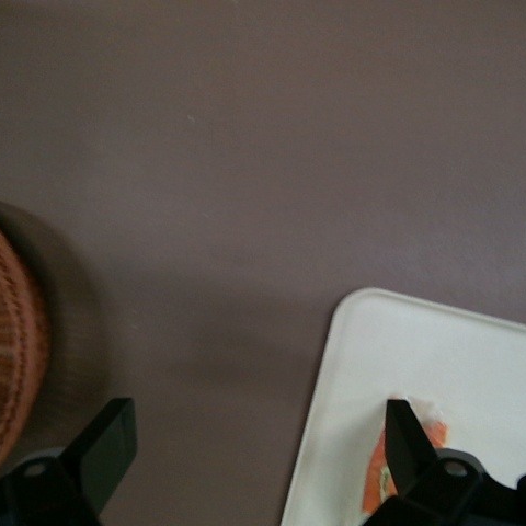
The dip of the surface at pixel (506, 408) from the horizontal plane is 0 deg.
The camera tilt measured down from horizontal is 79 deg.
